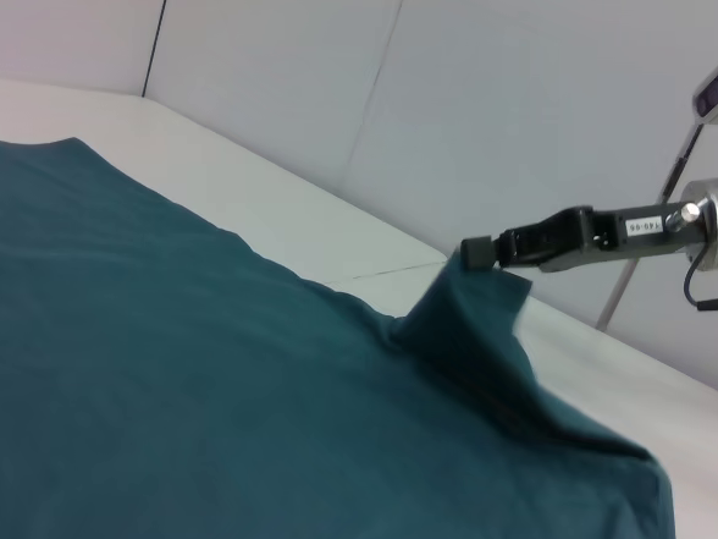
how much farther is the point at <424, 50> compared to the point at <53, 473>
57.7 centimetres.
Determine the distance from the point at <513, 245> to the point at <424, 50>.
Best guess: 47.5 centimetres.
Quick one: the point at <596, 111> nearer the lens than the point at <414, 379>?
no
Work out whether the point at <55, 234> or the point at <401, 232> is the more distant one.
The point at <401, 232> lies farther out.
